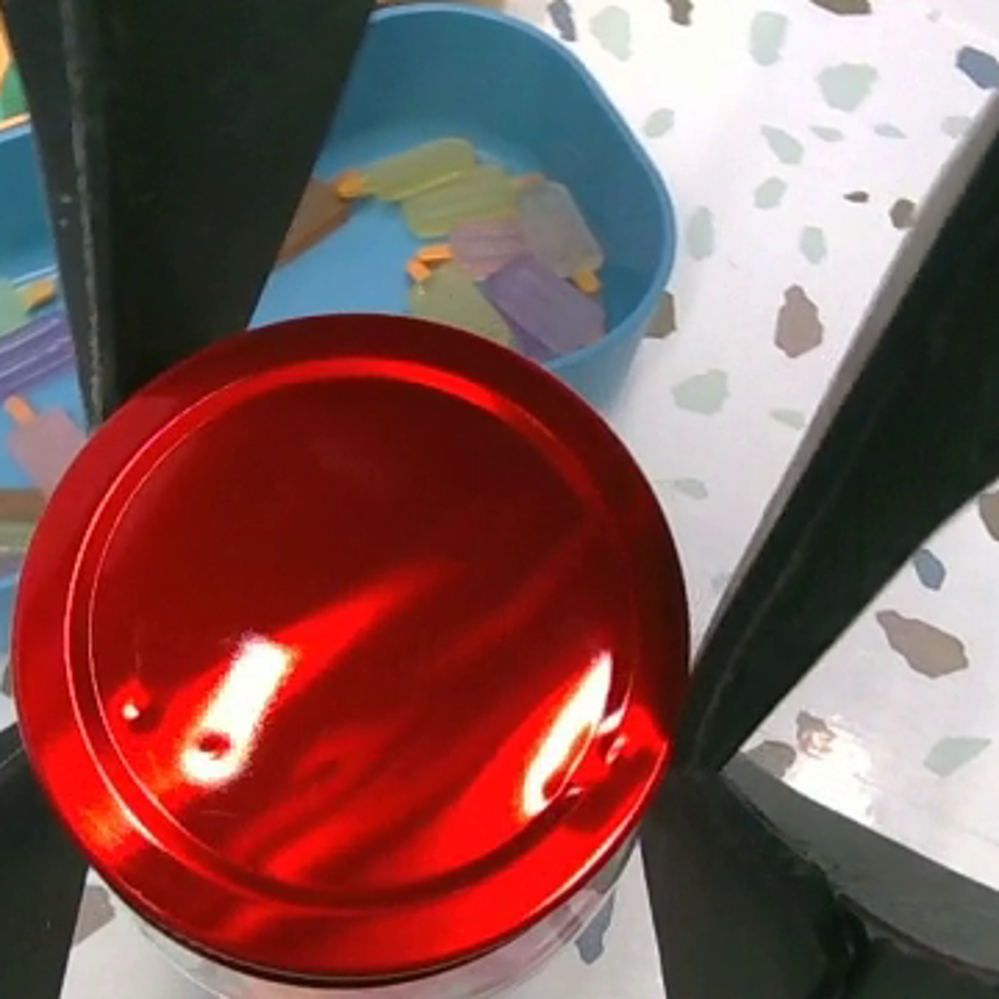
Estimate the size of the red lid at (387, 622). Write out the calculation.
Physical size ~ 6.1 cm
Endpoints: (73, 832), (632, 459)
Size in the image = sqrt((632 - 73)**2 + (832 - 459)**2) = 672 px
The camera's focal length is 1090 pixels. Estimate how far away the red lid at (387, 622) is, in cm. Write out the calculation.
Distance from the camera = focal length * physical size / size in the image = 1090 * 6.1 / 672 = 9.9 cm
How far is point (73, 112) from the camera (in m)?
0.087
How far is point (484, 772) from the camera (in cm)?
9.1
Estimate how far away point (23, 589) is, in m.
0.098
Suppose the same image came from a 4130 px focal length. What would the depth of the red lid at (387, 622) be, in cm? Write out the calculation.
Distance from the camera = focal length * physical size / size in the image = 4130 * 6.1 / 672 = 37.5 cm
